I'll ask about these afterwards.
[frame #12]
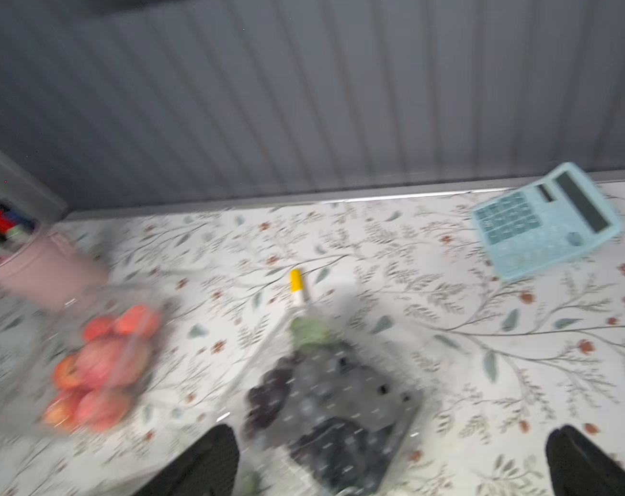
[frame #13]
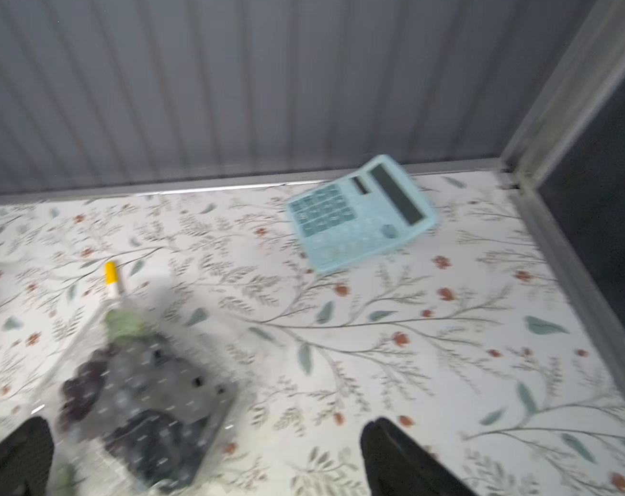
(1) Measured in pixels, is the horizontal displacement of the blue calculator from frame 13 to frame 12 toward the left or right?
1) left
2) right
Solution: 2
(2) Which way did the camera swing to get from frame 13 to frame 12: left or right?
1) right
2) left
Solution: 2
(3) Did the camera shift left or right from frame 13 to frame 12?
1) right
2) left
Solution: 2
